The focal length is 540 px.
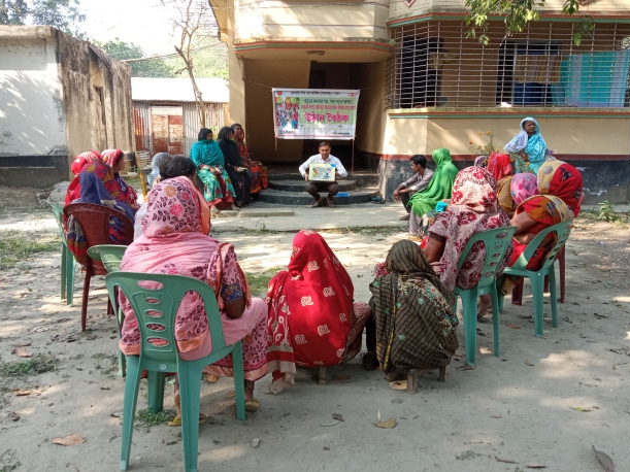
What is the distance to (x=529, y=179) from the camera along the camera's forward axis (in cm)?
503

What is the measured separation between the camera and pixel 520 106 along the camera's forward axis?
1019 cm

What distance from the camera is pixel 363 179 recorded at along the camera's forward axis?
37.3 ft

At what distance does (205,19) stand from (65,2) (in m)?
21.6

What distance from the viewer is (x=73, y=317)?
14.6 feet

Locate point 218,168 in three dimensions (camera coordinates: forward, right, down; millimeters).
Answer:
(9459, -1711, -1192)

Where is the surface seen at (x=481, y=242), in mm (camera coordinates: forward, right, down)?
(3596, 1111, 45)

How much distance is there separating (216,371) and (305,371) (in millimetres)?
805

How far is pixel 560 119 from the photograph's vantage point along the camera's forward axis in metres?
10.0

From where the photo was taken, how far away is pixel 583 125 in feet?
33.1

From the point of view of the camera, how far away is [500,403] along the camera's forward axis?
10.2 ft

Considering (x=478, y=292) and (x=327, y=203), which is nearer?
(x=478, y=292)

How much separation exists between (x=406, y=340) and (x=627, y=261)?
4.52 metres

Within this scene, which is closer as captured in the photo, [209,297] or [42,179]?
[209,297]

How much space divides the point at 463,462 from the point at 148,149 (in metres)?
22.4

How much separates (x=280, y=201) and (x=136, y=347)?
8.05 metres

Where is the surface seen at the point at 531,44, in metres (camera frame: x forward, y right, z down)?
(10.51, 4.23, -3.74)

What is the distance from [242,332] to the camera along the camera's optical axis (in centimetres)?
268

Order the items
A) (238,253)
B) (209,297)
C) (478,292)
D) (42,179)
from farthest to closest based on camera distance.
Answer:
1. (42,179)
2. (238,253)
3. (478,292)
4. (209,297)

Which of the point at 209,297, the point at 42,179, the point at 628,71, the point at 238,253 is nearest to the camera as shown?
the point at 209,297

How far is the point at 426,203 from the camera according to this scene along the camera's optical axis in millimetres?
7235

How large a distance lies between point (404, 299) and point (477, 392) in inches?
30.0
